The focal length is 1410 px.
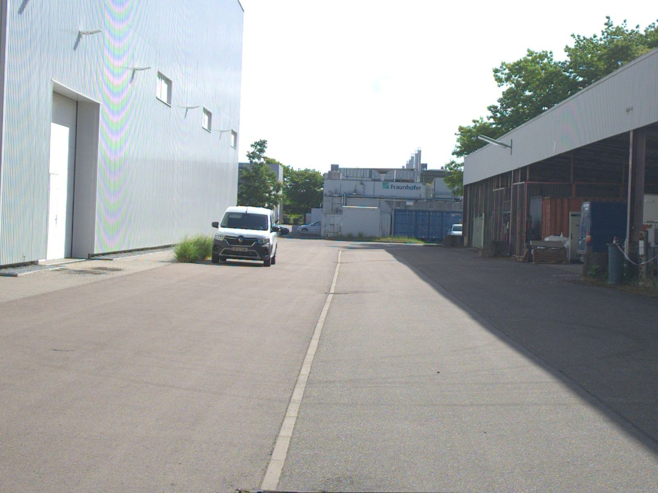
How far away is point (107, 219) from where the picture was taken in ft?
131

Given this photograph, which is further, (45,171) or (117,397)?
(45,171)

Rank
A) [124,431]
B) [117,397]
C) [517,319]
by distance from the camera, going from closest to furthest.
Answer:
[124,431] < [117,397] < [517,319]

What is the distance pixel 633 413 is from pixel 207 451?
12.1 ft

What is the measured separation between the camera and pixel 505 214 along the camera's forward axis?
73190 mm

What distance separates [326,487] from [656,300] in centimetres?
2065

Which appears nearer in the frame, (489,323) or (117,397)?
(117,397)

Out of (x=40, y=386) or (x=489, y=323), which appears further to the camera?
(x=489, y=323)

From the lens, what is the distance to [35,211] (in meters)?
31.0

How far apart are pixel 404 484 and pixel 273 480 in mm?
826

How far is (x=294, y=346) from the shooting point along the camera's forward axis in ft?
55.1

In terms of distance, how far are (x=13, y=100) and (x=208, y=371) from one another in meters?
16.7

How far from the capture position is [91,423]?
391 inches

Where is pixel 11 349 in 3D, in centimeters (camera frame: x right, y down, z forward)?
(-316, 102, 1407)

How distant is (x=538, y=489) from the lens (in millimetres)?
8080

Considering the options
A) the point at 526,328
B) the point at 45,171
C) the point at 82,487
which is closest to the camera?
the point at 82,487

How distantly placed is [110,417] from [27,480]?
2.48 m

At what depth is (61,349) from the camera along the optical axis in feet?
47.6

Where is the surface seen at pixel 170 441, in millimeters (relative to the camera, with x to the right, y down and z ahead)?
(-1072, 1314, 9569)

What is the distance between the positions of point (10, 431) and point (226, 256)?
33.6m

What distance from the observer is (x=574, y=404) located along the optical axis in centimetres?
1148

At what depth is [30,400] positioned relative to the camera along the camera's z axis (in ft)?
35.4

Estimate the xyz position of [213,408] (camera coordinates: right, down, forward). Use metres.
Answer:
(-0.91, 1.27, 11.15)
